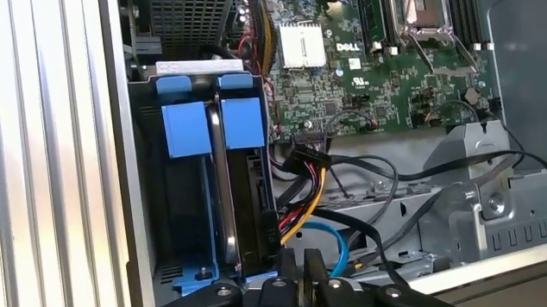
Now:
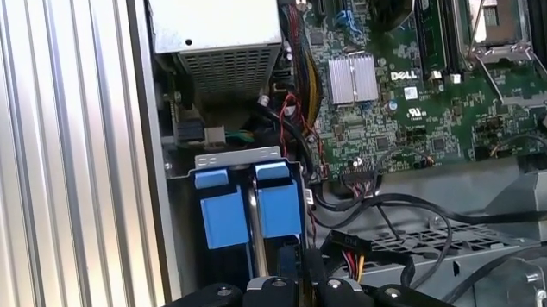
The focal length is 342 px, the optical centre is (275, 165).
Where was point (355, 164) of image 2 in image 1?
[306, 126]
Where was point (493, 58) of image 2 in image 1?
[423, 36]
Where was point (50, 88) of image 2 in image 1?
out of view
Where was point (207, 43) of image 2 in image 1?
out of view
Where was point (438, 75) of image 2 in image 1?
[379, 46]
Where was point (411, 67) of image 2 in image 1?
[354, 40]
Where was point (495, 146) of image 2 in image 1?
[428, 112]
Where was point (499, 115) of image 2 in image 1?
[430, 87]
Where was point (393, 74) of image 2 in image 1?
[339, 45]
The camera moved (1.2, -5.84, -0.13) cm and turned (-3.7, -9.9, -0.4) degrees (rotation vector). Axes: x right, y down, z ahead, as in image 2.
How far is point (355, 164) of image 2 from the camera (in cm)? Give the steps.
Same point in image 1: (306, 126)
Lens distortion: small
Without the rotation = (306, 126) rotated by (3.7, 9.9, 0.4) degrees = (368, 102)
Parallax in y = 102 - 164 = -62 px
Pixels from centre = 102 - 165 = -63 px
Depth = (focal length * move down - pixels from centre * move ahead) / parallax = (342 * (-5.84) - (-63) * (-0.13)) / (-62) = (-1997.28 - 8.19) / (-62) = -2005.47 / (-62) = 32.3 cm
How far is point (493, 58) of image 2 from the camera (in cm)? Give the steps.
Same point in image 1: (423, 36)
Lens distortion: small
Without the rotation = (423, 36) rotated by (3.7, 9.9, 0.4) degrees = (507, -3)
Parallax in y = -3 - 58 = -61 px
Pixels from centre = -3 - 165 = -168 px
Depth = (focal length * move down - pixels from centre * move ahead) / parallax = (342 * (-5.84) - (-168) * (-0.13)) / (-61) = (-1997.28 - 21.84) / (-61) = -2019.12 / (-61) = 33.1 cm
